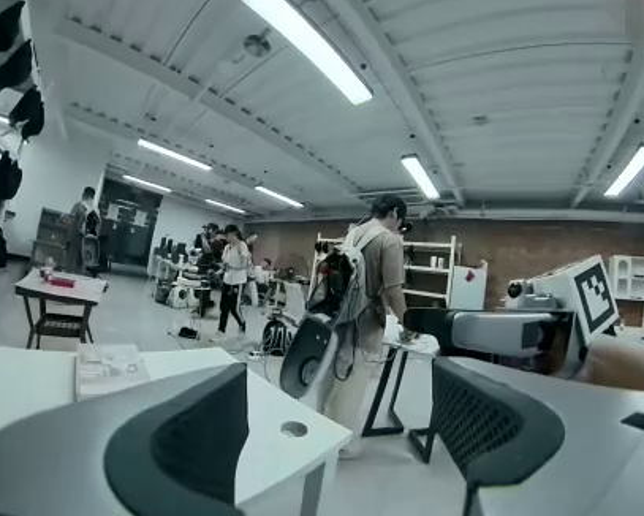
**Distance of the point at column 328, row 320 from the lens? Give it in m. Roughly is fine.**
1.3

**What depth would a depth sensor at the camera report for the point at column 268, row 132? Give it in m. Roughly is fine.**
2.9

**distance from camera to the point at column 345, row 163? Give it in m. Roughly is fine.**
3.7

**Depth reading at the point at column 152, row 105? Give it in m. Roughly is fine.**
2.5

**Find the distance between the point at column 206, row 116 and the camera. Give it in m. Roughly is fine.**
2.8

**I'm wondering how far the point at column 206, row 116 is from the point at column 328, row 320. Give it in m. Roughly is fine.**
3.2

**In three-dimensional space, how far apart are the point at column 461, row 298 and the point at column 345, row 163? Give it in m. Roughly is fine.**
2.8

